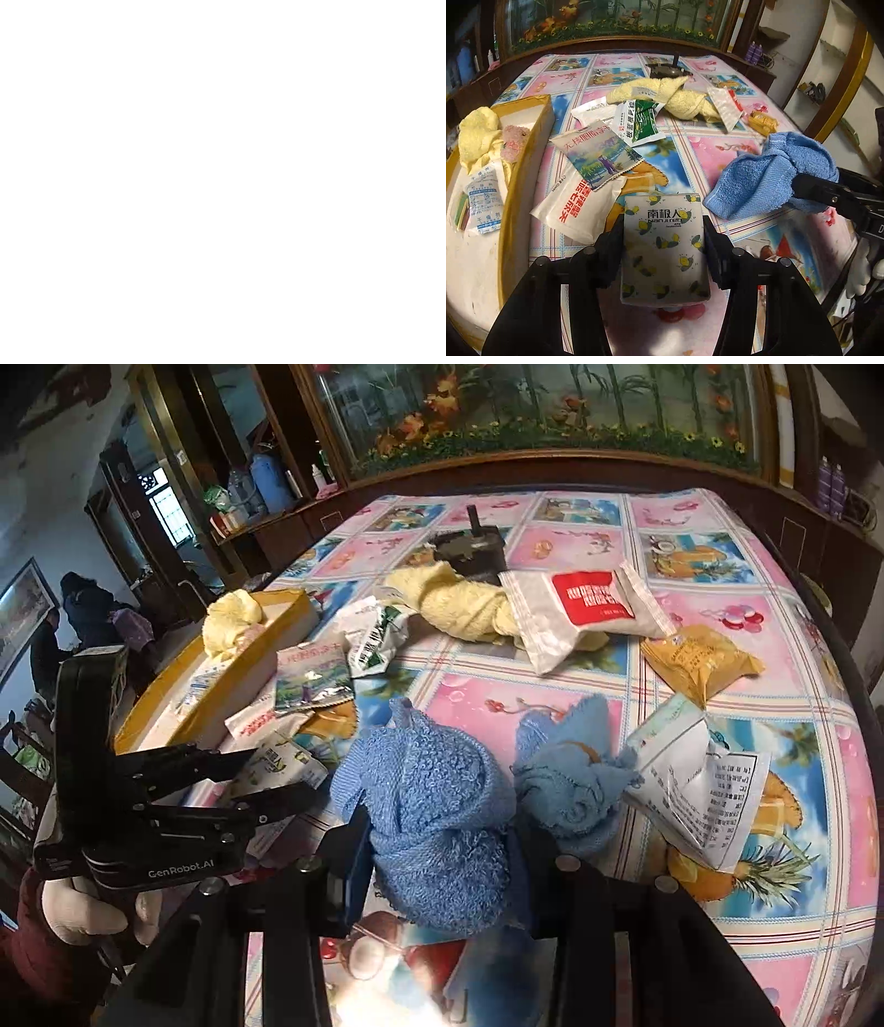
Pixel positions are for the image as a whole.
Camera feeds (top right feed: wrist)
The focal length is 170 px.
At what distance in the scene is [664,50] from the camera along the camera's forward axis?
3.241 feet

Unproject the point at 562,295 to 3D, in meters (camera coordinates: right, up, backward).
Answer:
(-0.076, -0.088, -0.088)

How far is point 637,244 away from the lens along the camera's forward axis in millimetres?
98

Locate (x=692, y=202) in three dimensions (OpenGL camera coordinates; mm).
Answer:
(21, -16, -117)

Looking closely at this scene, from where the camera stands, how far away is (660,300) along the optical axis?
0.08 meters

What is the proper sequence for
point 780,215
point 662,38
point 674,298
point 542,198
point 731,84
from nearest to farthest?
point 674,298 → point 542,198 → point 780,215 → point 731,84 → point 662,38

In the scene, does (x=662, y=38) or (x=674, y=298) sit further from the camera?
(x=662, y=38)

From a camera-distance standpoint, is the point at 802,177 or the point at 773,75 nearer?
the point at 802,177

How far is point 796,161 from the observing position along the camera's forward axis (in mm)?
99

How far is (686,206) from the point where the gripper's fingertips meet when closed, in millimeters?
28

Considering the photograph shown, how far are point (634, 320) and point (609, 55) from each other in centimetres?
62.3

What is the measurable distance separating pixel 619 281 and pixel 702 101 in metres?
0.24

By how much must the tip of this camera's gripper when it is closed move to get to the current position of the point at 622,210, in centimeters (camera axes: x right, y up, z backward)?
(-3.6, 0.7, -1.4)

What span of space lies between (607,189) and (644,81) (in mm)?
150

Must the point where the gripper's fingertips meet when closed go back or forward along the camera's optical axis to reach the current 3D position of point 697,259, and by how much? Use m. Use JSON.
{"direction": "back", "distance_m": 0.037}

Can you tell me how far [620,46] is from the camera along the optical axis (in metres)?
0.88

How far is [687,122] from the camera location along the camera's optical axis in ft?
0.79

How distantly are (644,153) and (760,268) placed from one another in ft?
0.52

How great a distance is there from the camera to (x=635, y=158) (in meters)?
0.18

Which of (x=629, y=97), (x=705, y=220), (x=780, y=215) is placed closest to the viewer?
(x=705, y=220)

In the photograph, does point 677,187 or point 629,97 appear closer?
point 677,187

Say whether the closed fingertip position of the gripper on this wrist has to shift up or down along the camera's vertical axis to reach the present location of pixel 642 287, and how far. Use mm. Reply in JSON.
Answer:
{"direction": "down", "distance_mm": 29}

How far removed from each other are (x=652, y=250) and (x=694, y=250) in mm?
26

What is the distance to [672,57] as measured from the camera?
1.589ft

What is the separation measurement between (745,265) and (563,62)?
596mm

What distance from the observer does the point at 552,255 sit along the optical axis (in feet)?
0.35

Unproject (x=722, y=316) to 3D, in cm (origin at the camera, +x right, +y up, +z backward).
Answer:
(4.9, -11.5, -9.9)
